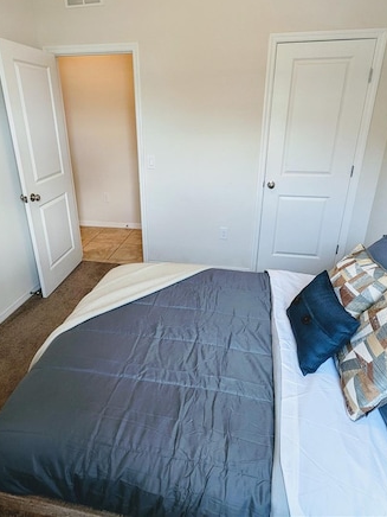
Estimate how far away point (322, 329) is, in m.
1.182
